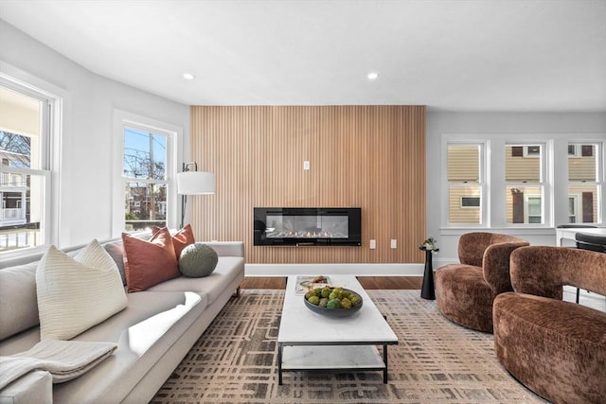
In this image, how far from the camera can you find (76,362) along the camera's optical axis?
0.97 m

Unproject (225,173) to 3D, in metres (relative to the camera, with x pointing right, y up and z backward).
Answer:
(-1.11, 0.41, -3.81)

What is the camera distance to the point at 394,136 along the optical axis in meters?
3.78

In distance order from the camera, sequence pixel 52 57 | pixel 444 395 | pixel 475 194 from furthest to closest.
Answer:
1. pixel 475 194
2. pixel 52 57
3. pixel 444 395

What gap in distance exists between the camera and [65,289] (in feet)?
4.22

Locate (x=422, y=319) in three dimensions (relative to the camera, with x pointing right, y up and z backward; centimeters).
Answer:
(107, -105, -237)

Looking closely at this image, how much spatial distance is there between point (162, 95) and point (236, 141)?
107 cm

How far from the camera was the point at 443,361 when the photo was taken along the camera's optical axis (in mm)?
1759

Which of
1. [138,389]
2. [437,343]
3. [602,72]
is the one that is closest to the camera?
[138,389]

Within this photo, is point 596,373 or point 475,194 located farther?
point 475,194

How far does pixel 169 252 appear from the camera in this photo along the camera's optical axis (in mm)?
2199

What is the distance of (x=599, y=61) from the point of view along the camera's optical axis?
253cm

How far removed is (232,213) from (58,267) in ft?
8.25

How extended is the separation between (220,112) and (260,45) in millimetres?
1734

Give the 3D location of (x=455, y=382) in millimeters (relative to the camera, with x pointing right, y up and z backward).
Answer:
(906, -1072, -1566)

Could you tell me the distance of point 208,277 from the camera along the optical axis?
7.35 ft

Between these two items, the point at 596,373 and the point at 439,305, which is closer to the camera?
the point at 596,373

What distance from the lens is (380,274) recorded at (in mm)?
3758

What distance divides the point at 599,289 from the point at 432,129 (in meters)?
3.02

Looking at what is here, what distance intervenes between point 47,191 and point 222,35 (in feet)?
6.78

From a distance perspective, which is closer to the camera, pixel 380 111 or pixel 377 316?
pixel 377 316

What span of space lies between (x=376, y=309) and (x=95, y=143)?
315 cm

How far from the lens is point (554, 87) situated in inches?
125
